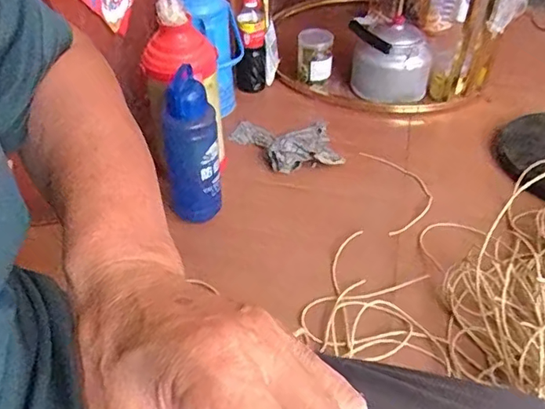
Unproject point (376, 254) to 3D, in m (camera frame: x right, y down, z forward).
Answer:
(0.206, 0.099, 1.040)

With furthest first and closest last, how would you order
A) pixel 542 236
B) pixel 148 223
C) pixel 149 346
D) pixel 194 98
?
pixel 542 236
pixel 194 98
pixel 148 223
pixel 149 346

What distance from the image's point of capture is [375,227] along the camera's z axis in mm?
1084

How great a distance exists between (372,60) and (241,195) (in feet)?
1.649

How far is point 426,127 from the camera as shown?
1.328 meters

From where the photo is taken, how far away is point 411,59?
1.282m

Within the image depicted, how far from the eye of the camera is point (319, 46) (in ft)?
4.452

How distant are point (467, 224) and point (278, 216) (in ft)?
1.284

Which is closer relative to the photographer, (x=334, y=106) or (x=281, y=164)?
(x=281, y=164)

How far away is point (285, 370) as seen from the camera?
8.04 inches

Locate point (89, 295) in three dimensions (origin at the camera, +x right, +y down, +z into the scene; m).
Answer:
(-0.085, 0.042, 0.246)

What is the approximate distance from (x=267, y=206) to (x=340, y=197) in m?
0.164

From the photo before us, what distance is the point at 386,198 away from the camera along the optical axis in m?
1.146

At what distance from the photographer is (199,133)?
955mm

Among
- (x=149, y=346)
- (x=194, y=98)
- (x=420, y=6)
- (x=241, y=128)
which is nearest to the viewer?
(x=149, y=346)

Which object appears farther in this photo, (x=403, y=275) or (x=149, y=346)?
(x=403, y=275)

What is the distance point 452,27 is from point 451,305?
41.12 inches

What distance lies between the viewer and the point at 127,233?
10.89 inches

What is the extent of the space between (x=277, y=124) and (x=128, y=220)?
1236 mm

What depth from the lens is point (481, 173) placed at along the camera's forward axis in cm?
122.6

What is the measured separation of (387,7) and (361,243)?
95.0cm

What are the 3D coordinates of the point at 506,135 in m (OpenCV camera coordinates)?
(0.568, -0.167, 1.264)

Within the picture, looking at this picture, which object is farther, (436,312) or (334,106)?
(334,106)
